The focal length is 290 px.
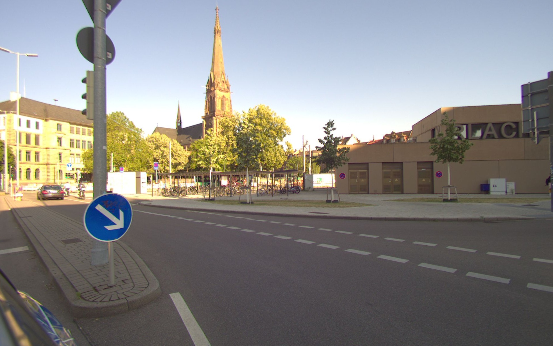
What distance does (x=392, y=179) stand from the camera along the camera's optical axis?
26.5 m

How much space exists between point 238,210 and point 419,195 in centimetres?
1794

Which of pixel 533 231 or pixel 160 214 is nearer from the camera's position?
pixel 533 231

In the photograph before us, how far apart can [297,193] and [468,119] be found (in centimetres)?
1705

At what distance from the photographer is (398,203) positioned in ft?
58.6

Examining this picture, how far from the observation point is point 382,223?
10.0m

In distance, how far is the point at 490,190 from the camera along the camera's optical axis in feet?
79.6

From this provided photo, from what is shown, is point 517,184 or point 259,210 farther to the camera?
point 517,184

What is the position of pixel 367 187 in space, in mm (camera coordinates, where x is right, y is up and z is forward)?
(8964, -1408, 26874)

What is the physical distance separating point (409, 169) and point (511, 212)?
13.5m

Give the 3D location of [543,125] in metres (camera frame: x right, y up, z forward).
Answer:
(12.75, 2.13, 13.51)

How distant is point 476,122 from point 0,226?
31759 mm

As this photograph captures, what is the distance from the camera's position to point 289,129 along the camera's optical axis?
7259 cm

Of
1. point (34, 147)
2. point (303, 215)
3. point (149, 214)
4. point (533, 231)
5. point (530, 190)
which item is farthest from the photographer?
point (34, 147)

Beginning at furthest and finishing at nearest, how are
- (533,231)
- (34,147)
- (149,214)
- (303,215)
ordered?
(34,147)
(149,214)
(303,215)
(533,231)

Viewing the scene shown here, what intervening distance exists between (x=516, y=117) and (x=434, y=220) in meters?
21.3

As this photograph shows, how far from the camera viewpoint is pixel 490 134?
25.4 metres

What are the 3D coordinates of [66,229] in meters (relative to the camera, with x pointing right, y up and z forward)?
(-6.02, -1.62, 8.39)

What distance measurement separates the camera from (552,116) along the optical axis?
42.6ft

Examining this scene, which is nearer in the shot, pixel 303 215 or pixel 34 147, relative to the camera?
pixel 303 215

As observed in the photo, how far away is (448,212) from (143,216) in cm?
1336

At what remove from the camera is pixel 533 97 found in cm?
1387

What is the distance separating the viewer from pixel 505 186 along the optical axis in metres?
23.9
